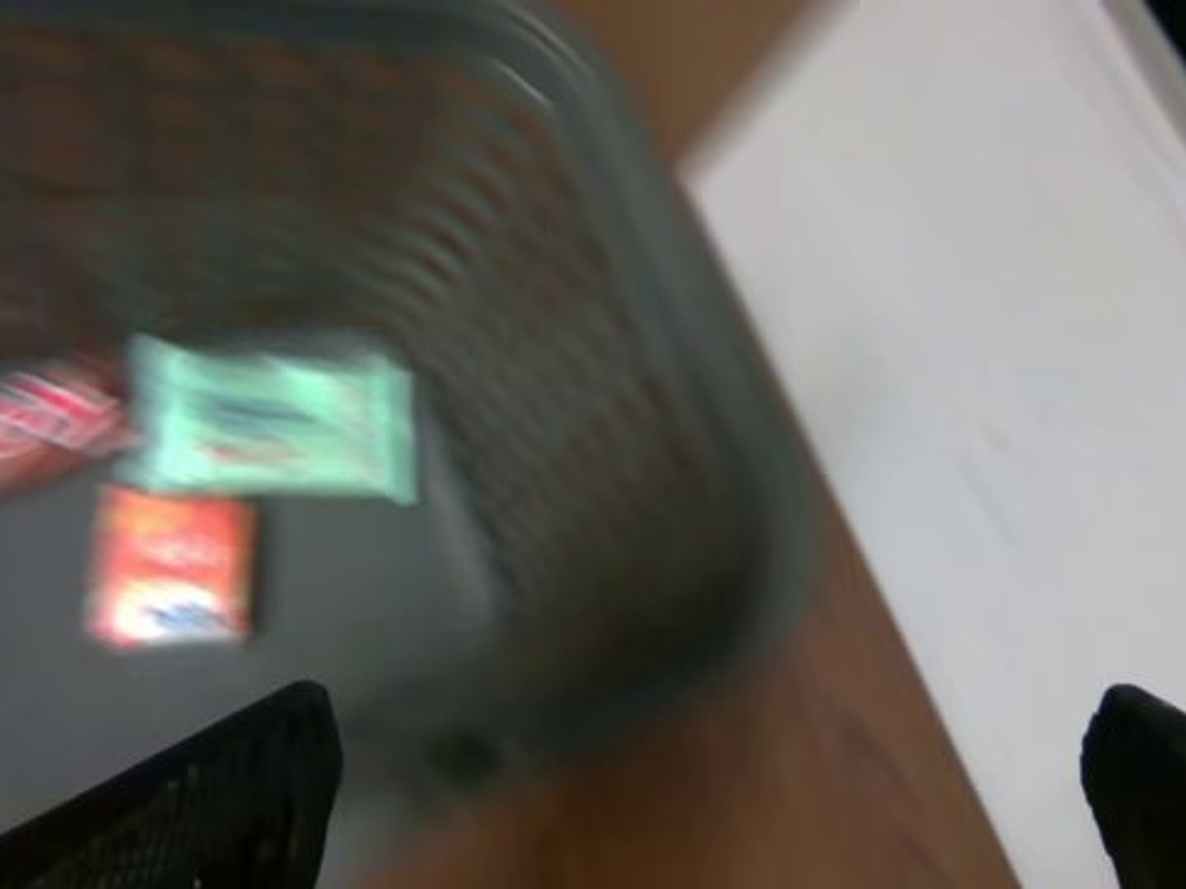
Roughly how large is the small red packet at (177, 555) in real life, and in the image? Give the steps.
True size ≈ 7.7 cm
Endpoints: (171, 642), (182, 494)
Apparent size = √((182 − 171)² + (642 − 494)²) = 148 px
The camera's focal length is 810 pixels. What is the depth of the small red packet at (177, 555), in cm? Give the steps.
Distance from the camera = focal length × true size ÷ apparent size = 810 × 7.7 ÷ 148 = 42.1 cm
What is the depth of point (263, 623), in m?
0.42
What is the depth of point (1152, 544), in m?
0.52
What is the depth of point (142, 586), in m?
0.40
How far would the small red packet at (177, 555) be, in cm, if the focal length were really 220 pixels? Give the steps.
Distance from the camera = focal length × true size ÷ apparent size = 220 × 7.7 ÷ 148 = 11.4 cm
